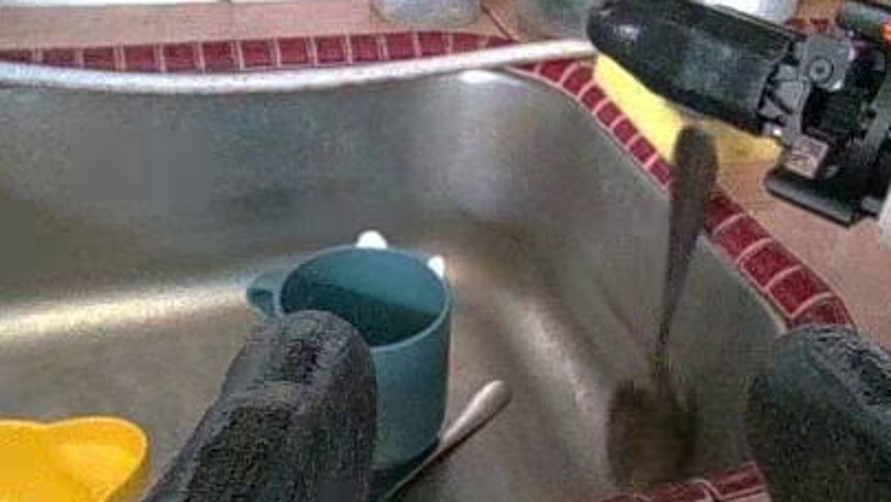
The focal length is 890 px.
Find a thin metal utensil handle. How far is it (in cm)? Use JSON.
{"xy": [696, 153], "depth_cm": 36.4}
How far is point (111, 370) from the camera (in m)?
0.47
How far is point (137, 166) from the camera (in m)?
0.46
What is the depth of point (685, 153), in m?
0.37
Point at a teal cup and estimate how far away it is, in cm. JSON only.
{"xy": [388, 293], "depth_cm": 44.1}
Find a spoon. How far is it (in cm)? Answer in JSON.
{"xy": [652, 426], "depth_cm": 41.8}
